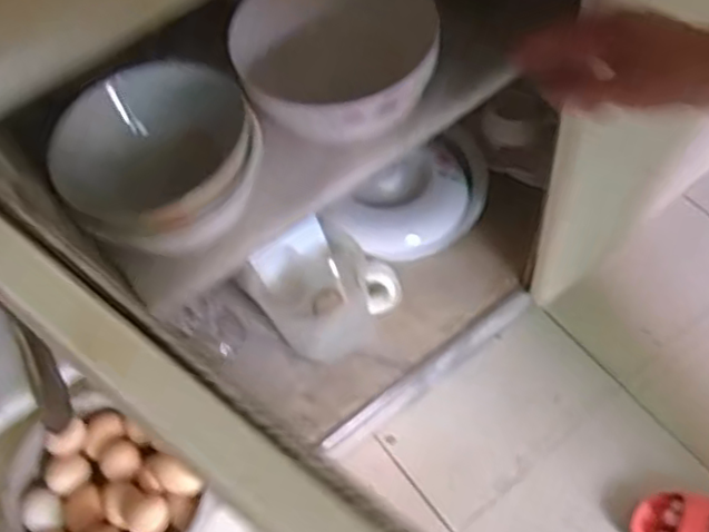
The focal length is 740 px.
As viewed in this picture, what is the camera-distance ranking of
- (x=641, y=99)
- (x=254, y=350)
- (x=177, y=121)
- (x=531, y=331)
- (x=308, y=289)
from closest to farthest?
(x=641, y=99) → (x=177, y=121) → (x=308, y=289) → (x=254, y=350) → (x=531, y=331)

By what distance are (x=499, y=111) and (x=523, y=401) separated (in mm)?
391

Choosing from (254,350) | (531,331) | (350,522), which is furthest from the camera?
(531,331)

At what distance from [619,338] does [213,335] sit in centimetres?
54.9

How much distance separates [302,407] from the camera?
0.894 meters

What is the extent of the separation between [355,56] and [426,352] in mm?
417

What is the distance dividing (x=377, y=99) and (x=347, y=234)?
1.063ft

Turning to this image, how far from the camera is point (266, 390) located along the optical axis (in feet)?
2.968

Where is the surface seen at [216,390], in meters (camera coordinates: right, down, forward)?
(-0.042, 0.038, 0.232)

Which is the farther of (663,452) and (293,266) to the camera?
(663,452)

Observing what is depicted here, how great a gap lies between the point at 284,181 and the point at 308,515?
45.1 cm

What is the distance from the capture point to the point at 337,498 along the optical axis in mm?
211

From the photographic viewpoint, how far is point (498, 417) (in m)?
1.006

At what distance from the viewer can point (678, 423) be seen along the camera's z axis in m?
0.982

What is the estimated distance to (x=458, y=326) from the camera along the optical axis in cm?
90.7

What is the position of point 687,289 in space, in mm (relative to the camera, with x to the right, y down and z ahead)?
(482, 35, 1059)

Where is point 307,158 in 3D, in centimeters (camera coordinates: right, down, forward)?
(-4.0, -9.2, 63.7)

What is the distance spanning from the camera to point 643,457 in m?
0.967

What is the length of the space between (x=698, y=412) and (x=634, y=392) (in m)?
0.085

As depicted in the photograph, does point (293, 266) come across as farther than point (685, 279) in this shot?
No

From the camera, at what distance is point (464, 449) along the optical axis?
990mm

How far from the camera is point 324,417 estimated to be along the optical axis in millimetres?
885

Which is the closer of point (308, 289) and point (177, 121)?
point (177, 121)
